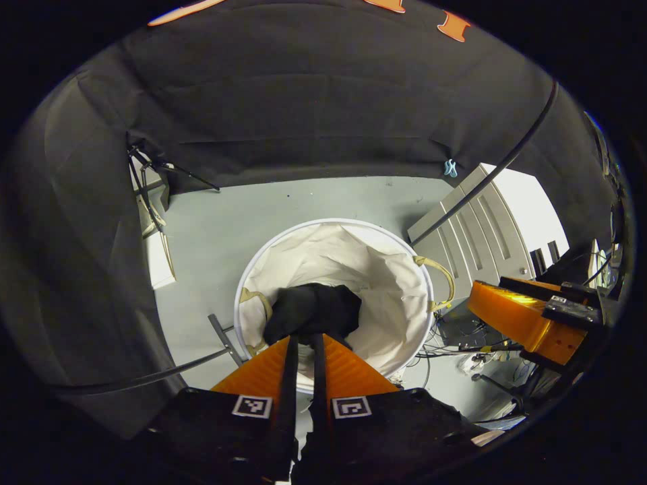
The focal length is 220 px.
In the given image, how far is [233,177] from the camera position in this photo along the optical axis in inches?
35.13

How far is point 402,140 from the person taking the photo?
32.91 inches

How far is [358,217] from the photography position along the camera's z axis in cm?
98.0

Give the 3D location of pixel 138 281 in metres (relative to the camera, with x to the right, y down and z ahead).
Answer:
(-0.671, 0.163, 0.559)

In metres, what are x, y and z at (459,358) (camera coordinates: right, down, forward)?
(0.653, 0.606, 0.723)

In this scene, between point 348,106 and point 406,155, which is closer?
point 348,106

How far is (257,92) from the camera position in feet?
1.733

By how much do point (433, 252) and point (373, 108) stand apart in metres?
0.672

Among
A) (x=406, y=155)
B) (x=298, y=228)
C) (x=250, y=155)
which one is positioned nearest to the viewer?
(x=298, y=228)

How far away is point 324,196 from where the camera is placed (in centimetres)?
100.3

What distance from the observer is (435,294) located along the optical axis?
2.502 ft

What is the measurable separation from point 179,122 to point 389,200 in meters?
1.029

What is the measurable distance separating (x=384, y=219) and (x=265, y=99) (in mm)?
783

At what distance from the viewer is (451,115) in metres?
0.639

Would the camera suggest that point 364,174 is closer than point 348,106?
No

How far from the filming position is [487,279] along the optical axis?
50.9cm

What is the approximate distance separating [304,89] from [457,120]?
0.663 m
